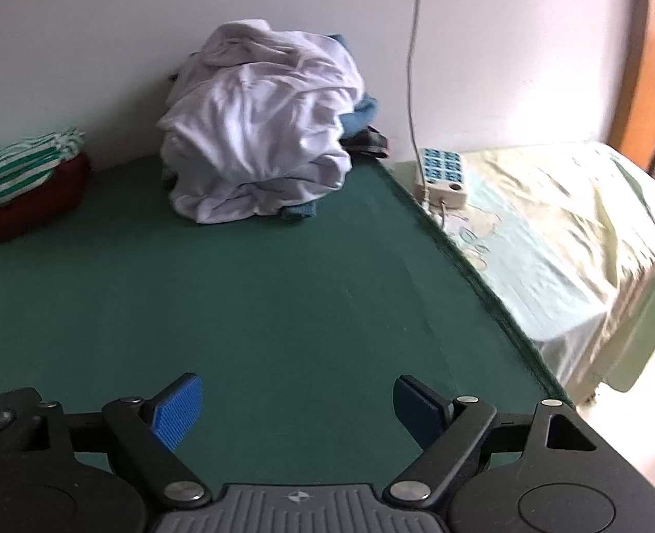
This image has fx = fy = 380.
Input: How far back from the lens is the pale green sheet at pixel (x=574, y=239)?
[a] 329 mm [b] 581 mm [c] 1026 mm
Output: b
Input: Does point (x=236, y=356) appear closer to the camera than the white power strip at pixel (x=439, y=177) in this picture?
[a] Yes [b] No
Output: a
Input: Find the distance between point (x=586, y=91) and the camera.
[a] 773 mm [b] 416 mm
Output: a
